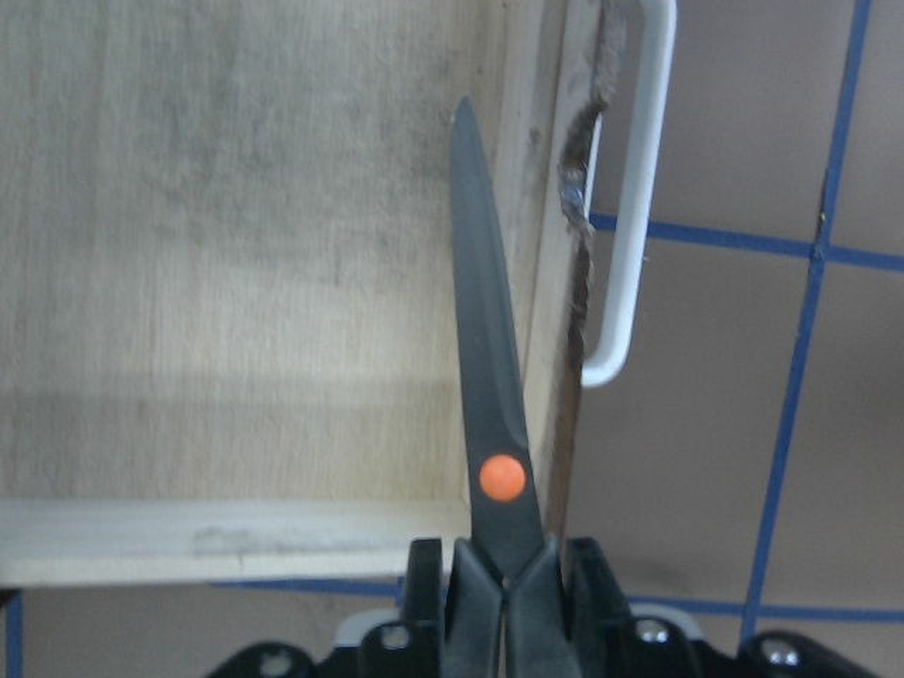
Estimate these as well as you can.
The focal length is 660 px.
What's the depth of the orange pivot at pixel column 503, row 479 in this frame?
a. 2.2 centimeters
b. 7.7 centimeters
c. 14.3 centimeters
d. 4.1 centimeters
c
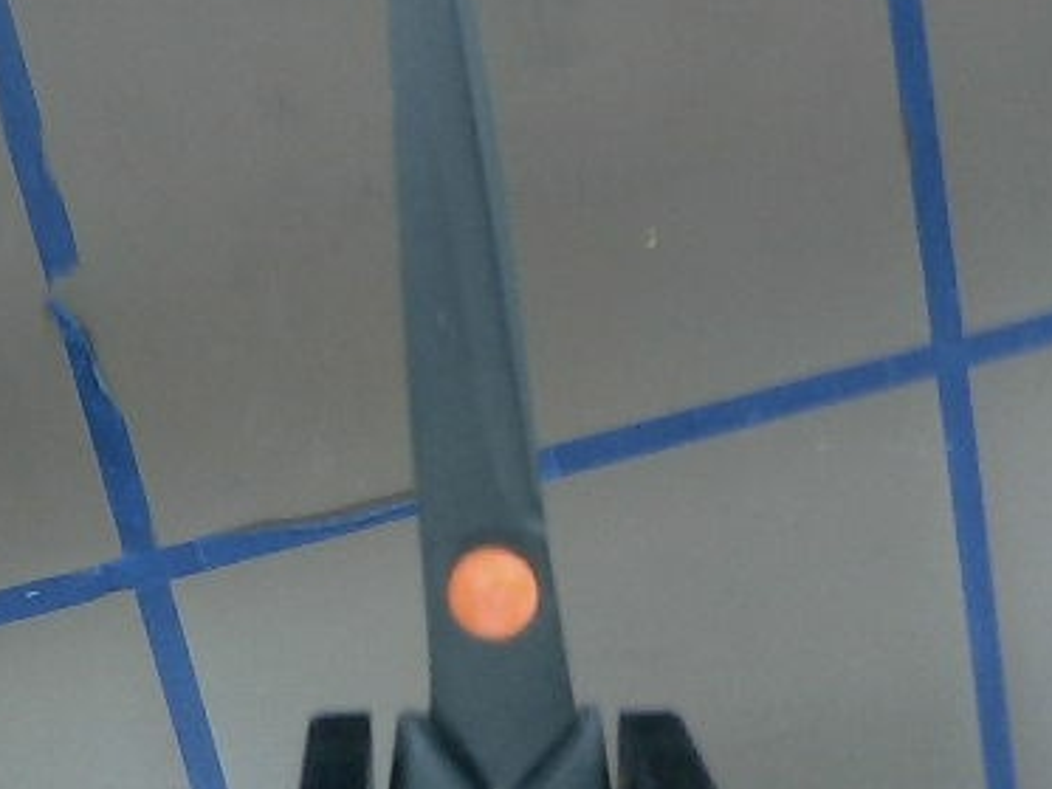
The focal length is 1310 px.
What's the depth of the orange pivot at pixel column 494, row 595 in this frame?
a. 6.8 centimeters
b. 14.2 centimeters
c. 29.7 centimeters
b
